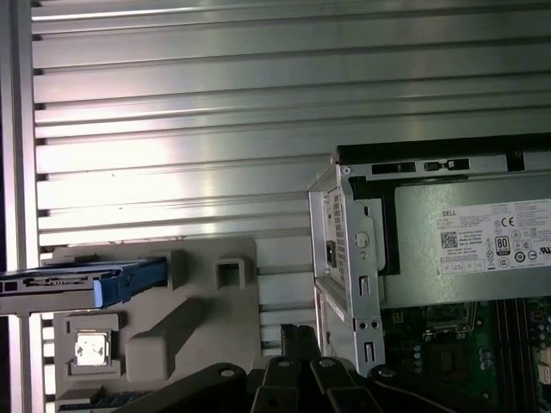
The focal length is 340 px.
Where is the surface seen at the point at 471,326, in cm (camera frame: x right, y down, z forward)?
(20.1, 11.9, 34.6)

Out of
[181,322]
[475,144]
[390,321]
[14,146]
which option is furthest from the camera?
[14,146]

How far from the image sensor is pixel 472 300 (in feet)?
0.70

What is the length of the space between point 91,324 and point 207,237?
0.15 m

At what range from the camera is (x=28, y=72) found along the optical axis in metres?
0.38

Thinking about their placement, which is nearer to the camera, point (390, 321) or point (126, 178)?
point (390, 321)

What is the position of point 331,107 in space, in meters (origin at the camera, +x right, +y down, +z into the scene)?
(0.063, -0.116, 0.379)

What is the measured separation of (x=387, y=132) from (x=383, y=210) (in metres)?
0.21

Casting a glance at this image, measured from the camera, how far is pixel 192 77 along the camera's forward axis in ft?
1.24

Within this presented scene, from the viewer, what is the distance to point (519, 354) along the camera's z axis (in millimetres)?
346

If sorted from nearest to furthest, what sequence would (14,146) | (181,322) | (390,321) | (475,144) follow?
(475,144) < (181,322) < (390,321) < (14,146)

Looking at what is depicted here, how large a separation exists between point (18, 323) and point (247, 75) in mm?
367

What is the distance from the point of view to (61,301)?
212 mm

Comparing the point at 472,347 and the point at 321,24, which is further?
the point at 321,24

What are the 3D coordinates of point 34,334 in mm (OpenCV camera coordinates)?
(-259, 133, 363)

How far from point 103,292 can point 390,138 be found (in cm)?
31.7

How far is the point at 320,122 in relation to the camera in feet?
1.24

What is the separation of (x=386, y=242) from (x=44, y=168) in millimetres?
368

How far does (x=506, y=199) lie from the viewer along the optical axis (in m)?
0.21

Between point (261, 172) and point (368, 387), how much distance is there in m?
0.29

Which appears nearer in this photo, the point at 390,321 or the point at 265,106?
the point at 390,321

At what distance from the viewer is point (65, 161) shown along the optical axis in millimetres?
372

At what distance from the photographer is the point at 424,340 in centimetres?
34.7
